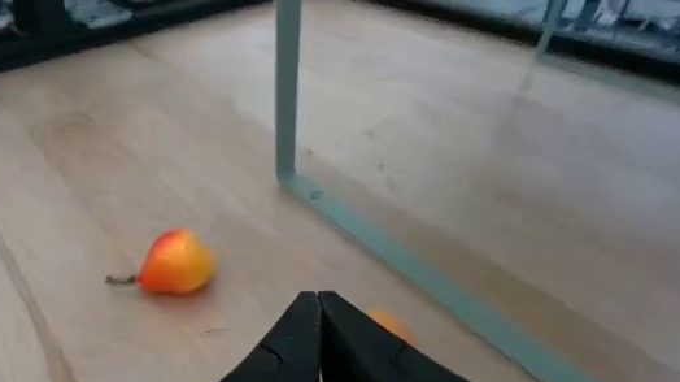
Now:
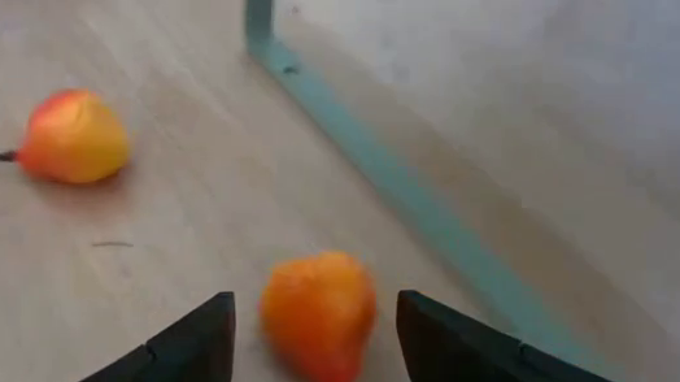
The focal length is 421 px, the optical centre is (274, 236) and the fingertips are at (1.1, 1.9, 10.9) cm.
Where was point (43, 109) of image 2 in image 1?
[158, 245]
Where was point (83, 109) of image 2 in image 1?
[189, 243]
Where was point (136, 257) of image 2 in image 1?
[232, 338]
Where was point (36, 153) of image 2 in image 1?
[154, 275]
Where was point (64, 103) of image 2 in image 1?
[174, 239]
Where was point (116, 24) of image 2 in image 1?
[183, 178]
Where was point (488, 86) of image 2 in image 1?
[464, 189]
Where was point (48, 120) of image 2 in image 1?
[164, 252]
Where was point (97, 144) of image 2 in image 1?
[198, 265]
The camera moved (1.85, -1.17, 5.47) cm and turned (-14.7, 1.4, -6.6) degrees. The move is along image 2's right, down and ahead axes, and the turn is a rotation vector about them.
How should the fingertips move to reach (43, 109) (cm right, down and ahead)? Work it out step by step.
In image 1: (158, 245)
Lens distortion: small
With the camera's turn undone = (158, 245) rotated by (14.7, -1.4, 6.6) degrees = (149, 120)
Shift in x = 149 − 43 = 106 px
Pixels from centre = 149 − 274 = -125 px
Depth = (focal length × move right − pixels from centre × move ahead) / shift = (421 × 1.85 − (-125) × 5.47) / 106 = (778.85 − (-683.75)) / 106 = 1462.6 / 106 = 13.8 cm
Right of the camera = (x − centre x) × depth / focal length = (43 − 274) × 13.8 / 421 = -7.6 cm
Down from the camera = (y − centre y) × depth / focal length = (109 − 236) × 13.8 / 421 = -4.2 cm
From the fingertips = (right, down, depth) − fingertips = (-7.6, -4.2, 13.8) − (1.1, 1.9, 10.9) = (-8.7, -6.1, 2.9) cm
Would closing now pinch that exact spot? no
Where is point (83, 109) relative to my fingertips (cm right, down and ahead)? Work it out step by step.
In image 1: (189, 243)
Lens distortion: small
With the camera's turn undone = (189, 243) rotated by (14.7, -1.4, 6.6) degrees = (181, 122)
Shift in x = 181 − 83 = 98 px
Pixels from centre = 181 − 274 = -93 px
Depth = (focal length × move right − pixels from centre × move ahead) / shift = (421 × 1.85 − (-93) × 5.47) / 98 = (778.85 − (-508.71)) / 98 = 1287.56 / 98 = 13.1 cm
Right of the camera = (x − centre x) × depth / focal length = (83 − 274) × 13.1 / 421 = -5.9 cm
Down from the camera = (y − centre y) × depth / focal length = (109 − 236) × 13.1 / 421 = -4.0 cm
From the fingertips = (right, down, depth) − fingertips = (-5.9, -4.0, 13.1) − (1.1, 1.9, 10.9) = (-7.0, -5.9, 2.2) cm
Would closing now pinch that exact spot? no
